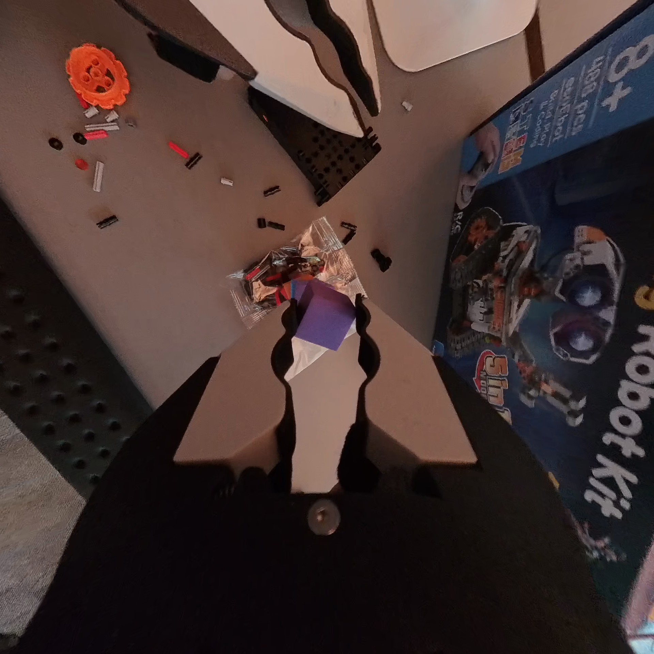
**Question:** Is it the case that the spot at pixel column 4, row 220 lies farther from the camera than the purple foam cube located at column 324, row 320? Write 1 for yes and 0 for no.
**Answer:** 1

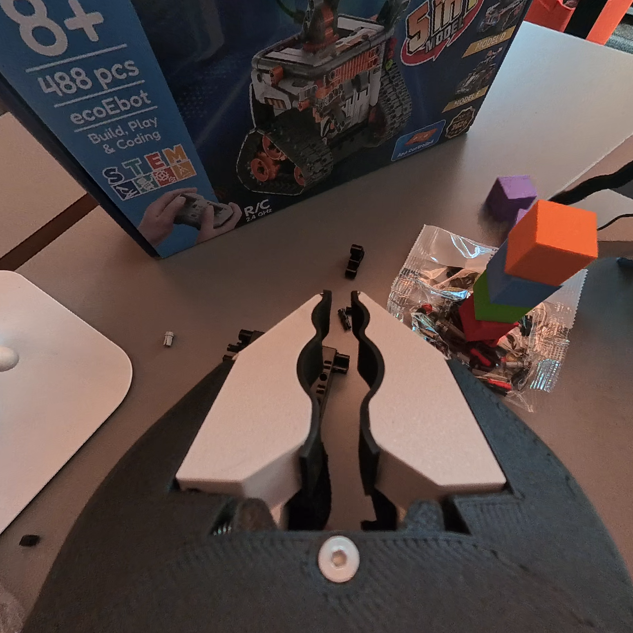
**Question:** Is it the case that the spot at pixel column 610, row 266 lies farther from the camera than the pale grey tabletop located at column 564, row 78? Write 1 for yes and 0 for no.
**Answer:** 0

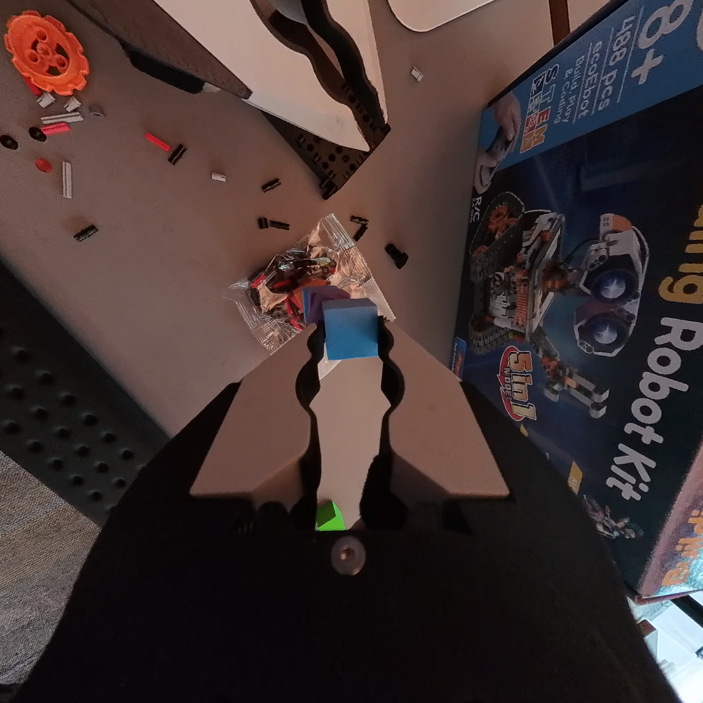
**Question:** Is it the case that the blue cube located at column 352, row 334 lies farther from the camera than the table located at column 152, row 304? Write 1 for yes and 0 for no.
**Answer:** 0

